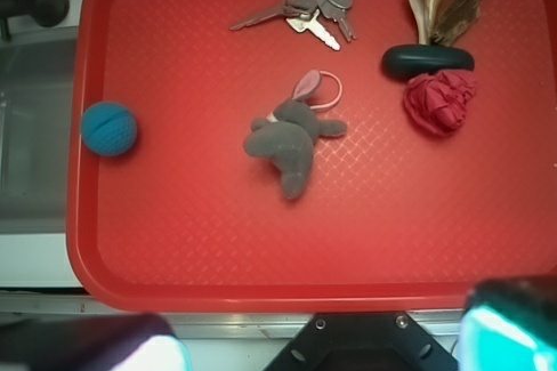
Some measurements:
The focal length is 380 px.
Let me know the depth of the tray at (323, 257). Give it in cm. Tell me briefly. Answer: Along the camera's viewing axis, the tray at (323, 257) is 30 centimetres out.
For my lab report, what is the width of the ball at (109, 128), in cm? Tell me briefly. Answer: A gripper closing on the ball at (109, 128) needs an opening of about 4 centimetres.
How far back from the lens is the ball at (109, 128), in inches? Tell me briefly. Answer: From where the picture was taken, the ball at (109, 128) is about 11 inches away.
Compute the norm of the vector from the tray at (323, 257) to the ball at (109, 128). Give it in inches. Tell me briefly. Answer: Straight-line distance, the tray at (323, 257) to the ball at (109, 128): 8 inches.
